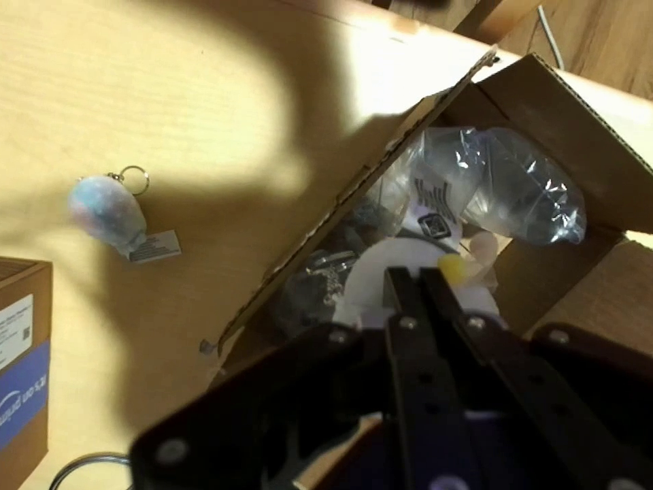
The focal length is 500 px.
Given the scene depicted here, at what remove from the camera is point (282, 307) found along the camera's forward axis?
1.210ft

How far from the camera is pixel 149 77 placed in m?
0.454

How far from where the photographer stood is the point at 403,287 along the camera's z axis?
15.0 cm

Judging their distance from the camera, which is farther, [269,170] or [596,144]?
[269,170]

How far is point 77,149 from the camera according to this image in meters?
0.466

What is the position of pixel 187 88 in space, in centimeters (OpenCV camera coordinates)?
(-12.8, -14.4, 45.8)

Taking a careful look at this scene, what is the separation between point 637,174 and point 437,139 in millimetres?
117

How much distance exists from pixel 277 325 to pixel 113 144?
0.794 ft

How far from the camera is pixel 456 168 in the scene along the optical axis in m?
0.331

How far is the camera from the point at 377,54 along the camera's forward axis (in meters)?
0.456

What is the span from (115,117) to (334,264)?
10.24 inches

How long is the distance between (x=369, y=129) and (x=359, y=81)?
45 millimetres

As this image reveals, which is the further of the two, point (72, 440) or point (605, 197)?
point (72, 440)

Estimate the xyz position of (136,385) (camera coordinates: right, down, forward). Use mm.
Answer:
(-198, 146, 517)

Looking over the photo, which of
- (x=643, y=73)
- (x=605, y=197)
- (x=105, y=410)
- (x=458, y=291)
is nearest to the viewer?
(x=458, y=291)

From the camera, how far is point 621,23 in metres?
1.231

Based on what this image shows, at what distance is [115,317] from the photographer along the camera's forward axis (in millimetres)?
501

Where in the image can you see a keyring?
[107, 210]
